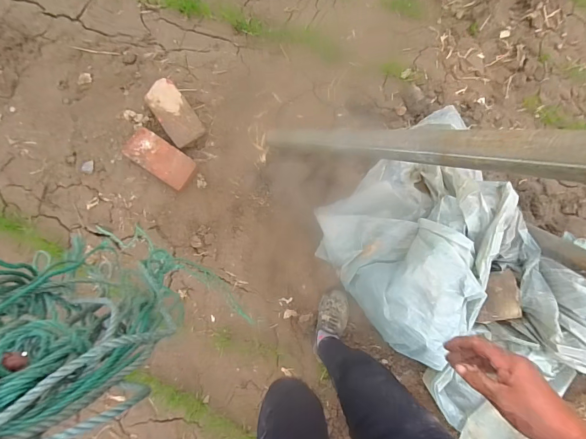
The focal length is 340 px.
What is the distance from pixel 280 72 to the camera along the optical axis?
123.1 centimetres

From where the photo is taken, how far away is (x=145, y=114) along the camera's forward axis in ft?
3.690

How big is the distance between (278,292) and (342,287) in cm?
20.7

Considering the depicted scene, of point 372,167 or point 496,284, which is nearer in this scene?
point 496,284

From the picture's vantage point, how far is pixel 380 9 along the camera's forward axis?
4.072 feet

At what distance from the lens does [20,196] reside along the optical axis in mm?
1134

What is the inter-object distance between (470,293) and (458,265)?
0.281ft

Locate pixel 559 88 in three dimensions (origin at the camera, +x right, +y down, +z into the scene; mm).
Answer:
(933, -460, 1207)

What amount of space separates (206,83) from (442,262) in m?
0.939

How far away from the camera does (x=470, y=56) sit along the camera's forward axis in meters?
1.201

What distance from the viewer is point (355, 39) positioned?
4.066 feet

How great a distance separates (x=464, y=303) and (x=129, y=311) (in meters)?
0.796

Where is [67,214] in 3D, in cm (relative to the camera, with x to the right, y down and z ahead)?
(-73.9, -1.7, 113.2)

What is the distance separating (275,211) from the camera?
3.797ft

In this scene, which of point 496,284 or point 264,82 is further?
point 264,82

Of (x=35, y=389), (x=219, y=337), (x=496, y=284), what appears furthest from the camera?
(x=219, y=337)

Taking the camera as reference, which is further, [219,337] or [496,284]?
[219,337]

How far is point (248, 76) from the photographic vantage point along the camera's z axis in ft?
3.992

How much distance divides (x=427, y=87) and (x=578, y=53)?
0.561 m

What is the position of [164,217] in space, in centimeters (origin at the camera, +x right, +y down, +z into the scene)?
(-41.7, -0.5, 111.6)

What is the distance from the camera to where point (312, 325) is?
43.45 inches

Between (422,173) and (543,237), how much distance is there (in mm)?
379

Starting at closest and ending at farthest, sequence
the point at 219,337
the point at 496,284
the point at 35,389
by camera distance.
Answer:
1. the point at 35,389
2. the point at 496,284
3. the point at 219,337
